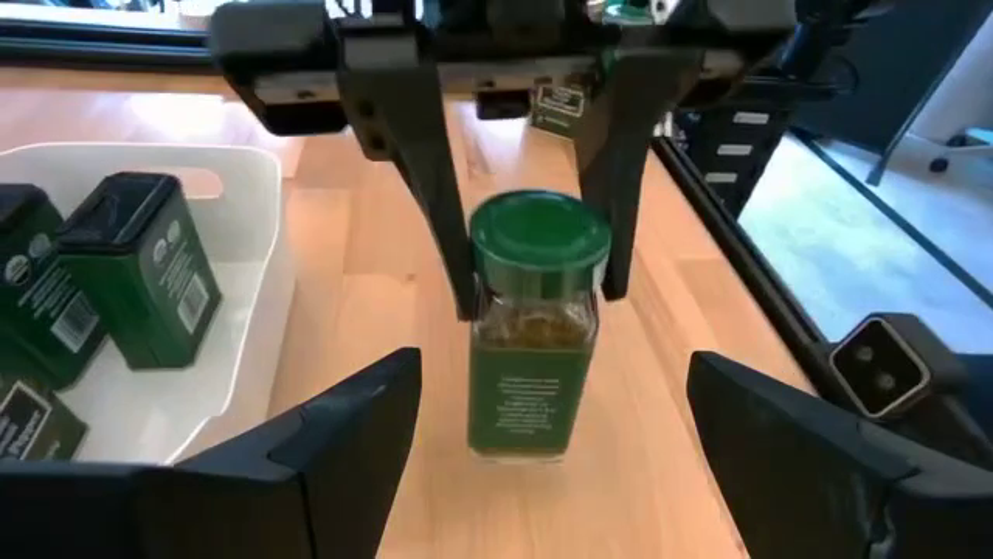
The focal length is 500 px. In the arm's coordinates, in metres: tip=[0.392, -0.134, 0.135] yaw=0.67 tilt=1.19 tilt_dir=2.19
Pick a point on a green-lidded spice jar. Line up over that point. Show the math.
Green-lidded spice jar: pixel (539, 233)
Spot straight below the gripper: below the image
Gap right in the image ≈ 0.002 m
Gap up in the image ≈ 0.056 m
Image right, in the arm's axes = (cos(yaw), sin(yaw)) = (cos(0.67), sin(0.67)) = (0.784, 0.621)
Image up, in the arm's axes = (-sin(yaw), cos(yaw)) = (-0.621, 0.784)
Move = gap right × image right + gap up × image up = 0.002 × (0.784, 0.621) + 0.056 × (-0.621, 0.784) = (-0.033, 0.045) m
Goal = tip + move = (0.392, -0.134) + (-0.033, 0.045) = (0.359, -0.089) m
Distance to move = √((-0.033)² + 0.045²) = 0.056 m
Already lined up (within 0.02 m)? 0.056 ≥ 0.02, so no
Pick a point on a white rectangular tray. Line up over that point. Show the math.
White rectangular tray: pixel (160, 413)
Spot straight below the gripper: below the image
Gap right in the image ≈ -0.160 m
Gap up in the image ≈ 0.068 m
Image right, in the arm's axes = (cos(yaw), sin(yaw)) = (cos(0.67), sin(0.67)) = (0.784, 0.621)
Image up, in the arm's axes = (-sin(yaw), cos(yaw)) = (-0.621, 0.784)
Move = gap right × image right + gap up × image up = -0.160 × (0.784, 0.621) + 0.068 × (-0.621, 0.784) = (-0.168, -0.046) m
Goal = tip + move = (0.392, -0.134) + (-0.168, -0.046) = (0.224, -0.180) m
Distance to move = √((-0.168)² + (-0.046)²) = 0.174 m
Already lined up (within 0.02 m)? 0.174 ≥ 0.02, so no
